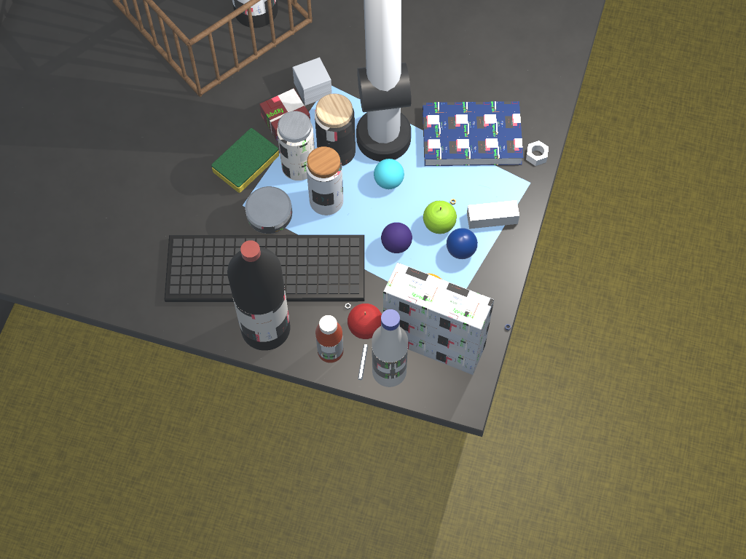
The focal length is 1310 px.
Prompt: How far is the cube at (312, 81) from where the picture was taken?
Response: About 249 centimetres.

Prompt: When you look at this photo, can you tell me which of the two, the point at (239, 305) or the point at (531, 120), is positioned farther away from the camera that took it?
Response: The point at (531, 120).

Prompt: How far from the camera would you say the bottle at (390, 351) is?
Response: About 214 centimetres.

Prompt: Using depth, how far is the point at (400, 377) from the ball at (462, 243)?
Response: About 27 centimetres.

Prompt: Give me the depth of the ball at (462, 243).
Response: About 234 centimetres.

